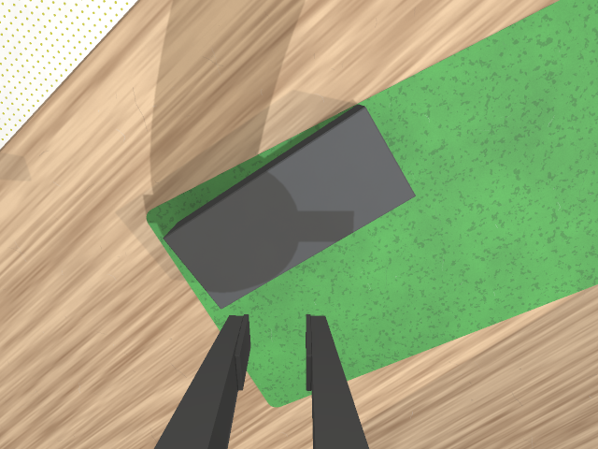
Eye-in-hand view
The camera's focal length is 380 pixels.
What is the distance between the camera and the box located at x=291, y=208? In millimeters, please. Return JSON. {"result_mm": 249}
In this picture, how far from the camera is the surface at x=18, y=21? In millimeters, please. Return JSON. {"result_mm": 1036}
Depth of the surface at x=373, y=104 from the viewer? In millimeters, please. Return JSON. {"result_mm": 260}
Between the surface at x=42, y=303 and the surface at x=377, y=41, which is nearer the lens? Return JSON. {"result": "surface at x=377, y=41"}
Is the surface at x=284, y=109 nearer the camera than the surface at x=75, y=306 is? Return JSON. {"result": true}
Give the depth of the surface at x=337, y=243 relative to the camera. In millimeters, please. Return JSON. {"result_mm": 294}
